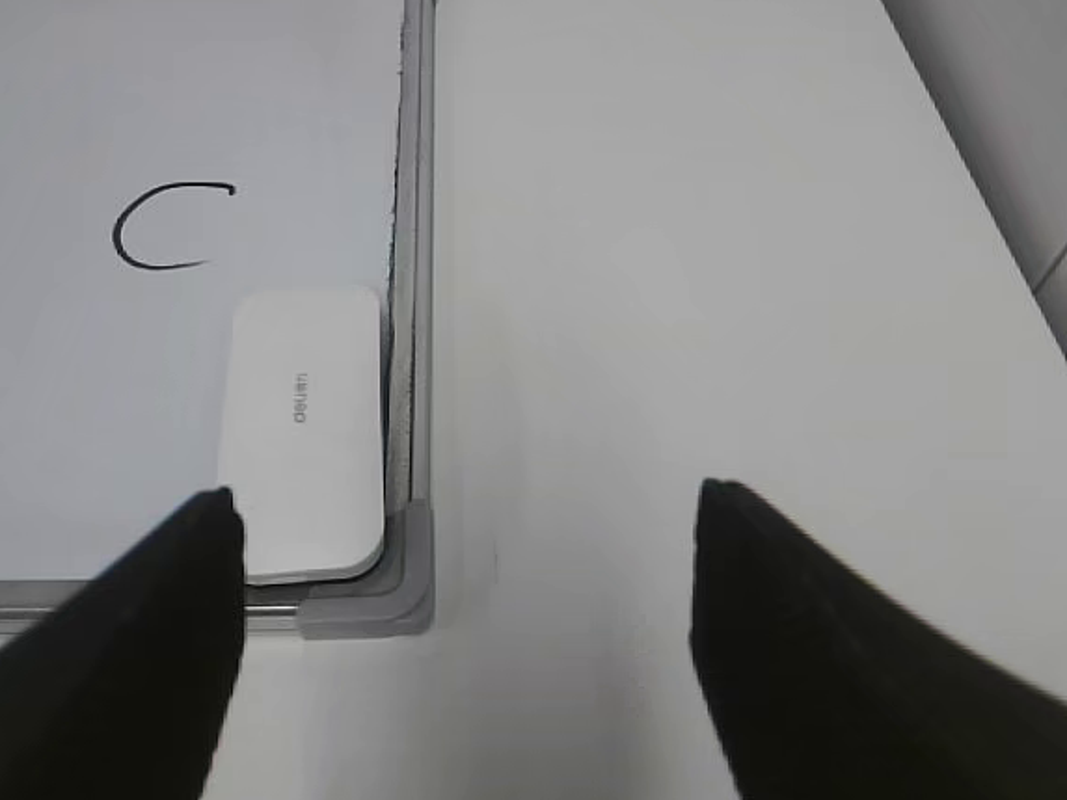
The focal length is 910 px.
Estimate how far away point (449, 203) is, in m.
0.468
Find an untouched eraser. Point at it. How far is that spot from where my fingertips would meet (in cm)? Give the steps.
Where the fingertips would meet: at (466, 548), depth ≈ 12.1 cm
Untouched eraser: at (298, 451), depth ≈ 34.8 cm
Forward = object depth − fingertip depth = 34.8 − 12.1 = 22.7 cm
Right of the fingertips ≈ -6.6 cm
Down from the fingertips ≈ 1.1 cm
Total distance = √(forward² + right² + down²) = √(22.7² + (-6.6)² + 1.1²) = 23.7 cm
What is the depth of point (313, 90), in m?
0.509
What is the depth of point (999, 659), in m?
0.330
